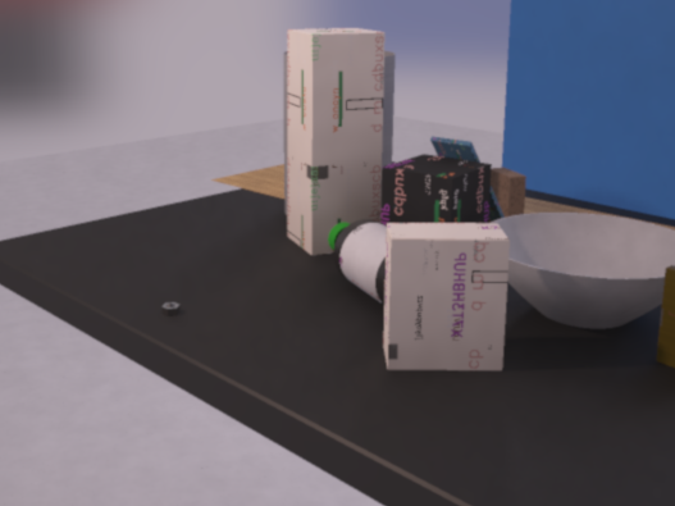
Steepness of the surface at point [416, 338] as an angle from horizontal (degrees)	90
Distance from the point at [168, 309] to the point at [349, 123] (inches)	10.3
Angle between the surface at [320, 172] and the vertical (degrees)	0
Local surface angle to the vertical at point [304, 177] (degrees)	0
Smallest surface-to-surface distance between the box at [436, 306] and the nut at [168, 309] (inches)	6.9
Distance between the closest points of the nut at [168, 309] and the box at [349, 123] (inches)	7.2
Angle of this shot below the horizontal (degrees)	18
